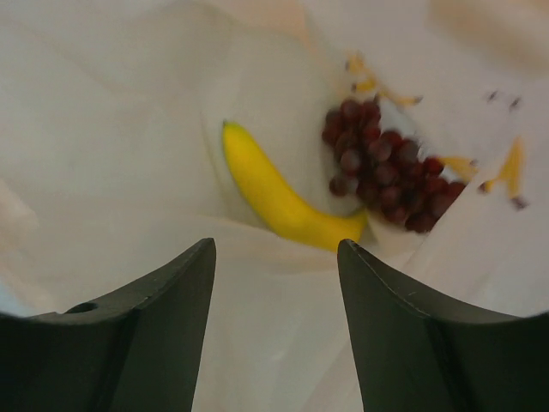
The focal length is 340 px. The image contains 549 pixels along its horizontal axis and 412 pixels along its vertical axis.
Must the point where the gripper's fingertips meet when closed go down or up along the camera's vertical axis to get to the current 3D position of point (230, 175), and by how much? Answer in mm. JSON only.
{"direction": "up", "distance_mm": 42}

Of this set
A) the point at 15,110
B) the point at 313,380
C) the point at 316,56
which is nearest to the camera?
the point at 15,110

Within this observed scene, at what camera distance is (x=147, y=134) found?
0.945 ft

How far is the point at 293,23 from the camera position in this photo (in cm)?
36.4

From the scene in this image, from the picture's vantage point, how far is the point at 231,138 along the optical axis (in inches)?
11.59

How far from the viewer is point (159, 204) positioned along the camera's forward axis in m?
0.28

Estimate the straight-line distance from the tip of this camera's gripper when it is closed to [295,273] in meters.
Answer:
0.17

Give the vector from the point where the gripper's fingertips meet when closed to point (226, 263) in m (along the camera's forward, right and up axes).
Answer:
(0.141, -0.038, -0.034)

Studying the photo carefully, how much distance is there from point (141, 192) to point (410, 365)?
0.25 m

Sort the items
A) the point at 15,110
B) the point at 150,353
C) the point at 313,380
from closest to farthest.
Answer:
the point at 150,353 → the point at 15,110 → the point at 313,380

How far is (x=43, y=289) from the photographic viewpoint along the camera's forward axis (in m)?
0.24

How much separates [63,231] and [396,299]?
0.26 m

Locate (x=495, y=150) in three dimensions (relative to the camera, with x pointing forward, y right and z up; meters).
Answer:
(0.446, 0.302, 0.071)

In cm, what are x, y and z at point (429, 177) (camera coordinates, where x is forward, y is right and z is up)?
(32.2, 15.2, 2.5)

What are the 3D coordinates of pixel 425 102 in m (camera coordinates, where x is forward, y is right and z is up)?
(0.416, 0.192, 0.126)

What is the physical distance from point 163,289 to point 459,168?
422mm

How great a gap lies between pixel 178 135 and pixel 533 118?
1.356ft

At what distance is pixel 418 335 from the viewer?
6.6cm

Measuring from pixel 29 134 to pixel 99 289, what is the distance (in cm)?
13.0

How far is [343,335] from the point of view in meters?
0.31

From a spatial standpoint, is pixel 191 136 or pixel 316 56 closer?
pixel 191 136

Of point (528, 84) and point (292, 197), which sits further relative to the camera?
point (528, 84)

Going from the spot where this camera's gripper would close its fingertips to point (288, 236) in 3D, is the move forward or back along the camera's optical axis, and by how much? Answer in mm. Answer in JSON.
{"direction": "forward", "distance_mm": 148}

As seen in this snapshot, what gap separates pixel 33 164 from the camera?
0.26 m

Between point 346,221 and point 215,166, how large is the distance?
0.429 ft

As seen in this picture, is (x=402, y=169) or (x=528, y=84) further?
(x=528, y=84)

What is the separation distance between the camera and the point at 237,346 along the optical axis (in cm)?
28.3
